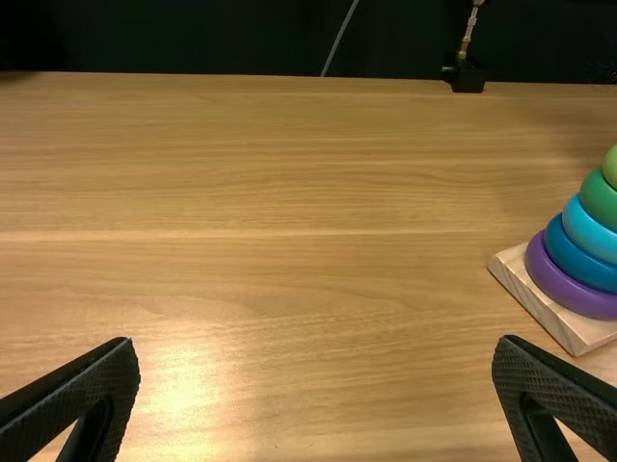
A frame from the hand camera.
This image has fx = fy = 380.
Looking through the camera, pixel (x=254, y=425) is about 199 millimeters away.
The camera is separated from pixel (x=585, y=233) by 223 millimeters.
Relative to the camera, pixel (x=183, y=14) sits at a depth of 514 millimeters.
The distance between the camera and pixel (x=463, y=246) comes out to 311 millimeters.
Looking through the camera, pixel (x=314, y=146) is about 421 millimeters away.
The Euclidean distance from pixel (x=254, y=425) to pixel (x=588, y=196) measures 232 millimeters.
Between pixel (x=588, y=196) and pixel (x=410, y=238), the one lying at greater depth is pixel (x=410, y=238).
